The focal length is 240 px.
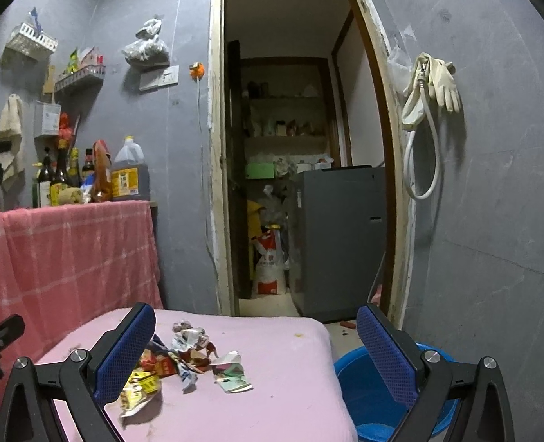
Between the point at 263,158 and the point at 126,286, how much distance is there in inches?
67.09

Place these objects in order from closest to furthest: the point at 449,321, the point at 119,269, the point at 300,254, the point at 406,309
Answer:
the point at 119,269 → the point at 449,321 → the point at 406,309 → the point at 300,254

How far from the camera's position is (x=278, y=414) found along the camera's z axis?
0.634ft

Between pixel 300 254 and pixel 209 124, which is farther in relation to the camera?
pixel 300 254

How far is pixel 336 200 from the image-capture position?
1192mm

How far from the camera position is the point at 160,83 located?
75.5 centimetres

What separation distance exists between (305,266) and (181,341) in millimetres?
955

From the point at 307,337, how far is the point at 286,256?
1456 mm

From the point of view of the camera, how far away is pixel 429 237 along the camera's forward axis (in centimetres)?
82.5

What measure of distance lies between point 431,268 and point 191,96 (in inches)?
45.12

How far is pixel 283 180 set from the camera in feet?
5.931

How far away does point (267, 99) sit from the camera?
79.03 inches

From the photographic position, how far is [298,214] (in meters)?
1.323

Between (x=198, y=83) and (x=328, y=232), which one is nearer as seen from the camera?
(x=198, y=83)

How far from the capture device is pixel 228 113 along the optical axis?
91.4cm

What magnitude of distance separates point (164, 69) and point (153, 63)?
5.7 cm

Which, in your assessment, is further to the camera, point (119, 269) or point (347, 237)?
point (347, 237)

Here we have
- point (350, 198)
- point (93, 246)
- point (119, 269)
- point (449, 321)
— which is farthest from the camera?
point (350, 198)

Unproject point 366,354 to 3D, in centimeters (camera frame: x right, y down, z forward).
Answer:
(20.2, 27.1, 41.6)

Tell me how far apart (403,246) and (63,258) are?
3.492ft

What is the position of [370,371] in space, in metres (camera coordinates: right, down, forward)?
(0.222, 0.320, 0.417)

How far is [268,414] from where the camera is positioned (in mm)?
193

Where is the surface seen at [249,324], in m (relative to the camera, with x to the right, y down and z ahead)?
(-0.040, 0.190, 0.413)
